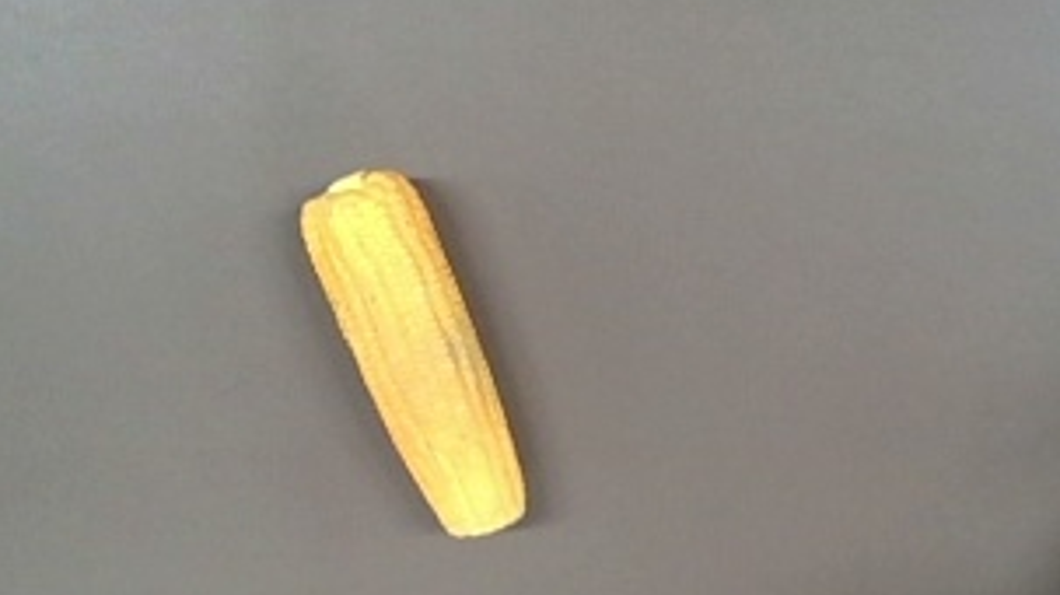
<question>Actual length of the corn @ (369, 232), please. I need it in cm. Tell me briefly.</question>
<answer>Approximately 15.5 centimeters.</answer>
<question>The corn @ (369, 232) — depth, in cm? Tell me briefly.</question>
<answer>Its depth is about 52.7 centimeters.</answer>
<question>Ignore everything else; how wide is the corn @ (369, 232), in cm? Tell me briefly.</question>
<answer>About 4.7 centimeters.</answer>
